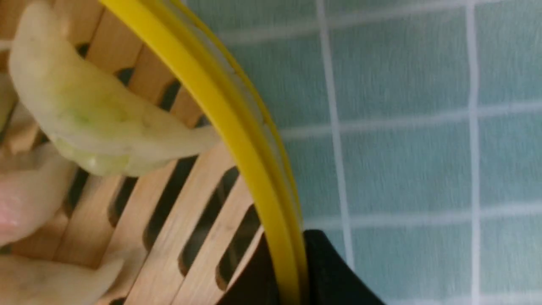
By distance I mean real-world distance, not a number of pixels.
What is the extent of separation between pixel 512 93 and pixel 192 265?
0.133m

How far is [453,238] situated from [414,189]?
0.026m

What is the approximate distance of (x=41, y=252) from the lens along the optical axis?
0.508ft

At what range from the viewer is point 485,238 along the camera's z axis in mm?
150

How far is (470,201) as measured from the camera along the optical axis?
14.7 centimetres

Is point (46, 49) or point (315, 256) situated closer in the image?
point (315, 256)

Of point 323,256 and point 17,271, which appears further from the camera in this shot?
point 17,271

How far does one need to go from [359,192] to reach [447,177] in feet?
0.108

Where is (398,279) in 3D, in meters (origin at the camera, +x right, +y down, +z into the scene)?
(0.049, 0.050, 0.160)

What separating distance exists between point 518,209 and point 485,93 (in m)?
0.047

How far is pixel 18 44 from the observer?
0.401 ft

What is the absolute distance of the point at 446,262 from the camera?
0.155m

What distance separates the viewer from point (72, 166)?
0.143 metres

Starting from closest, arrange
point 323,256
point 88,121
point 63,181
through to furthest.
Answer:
point 323,256
point 88,121
point 63,181

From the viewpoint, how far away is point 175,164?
0.468 ft

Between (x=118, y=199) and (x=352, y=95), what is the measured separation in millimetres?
98

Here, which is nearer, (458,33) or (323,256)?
(323,256)

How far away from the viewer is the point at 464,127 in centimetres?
14.0

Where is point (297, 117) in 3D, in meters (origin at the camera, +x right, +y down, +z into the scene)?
(0.007, -0.016, 0.147)

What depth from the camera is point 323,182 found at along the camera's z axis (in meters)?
0.152

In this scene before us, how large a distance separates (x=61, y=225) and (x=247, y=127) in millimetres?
117

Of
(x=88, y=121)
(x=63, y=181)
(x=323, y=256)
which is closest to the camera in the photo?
(x=323, y=256)

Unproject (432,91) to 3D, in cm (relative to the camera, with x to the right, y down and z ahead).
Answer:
(5.5, -2.4, 13.8)
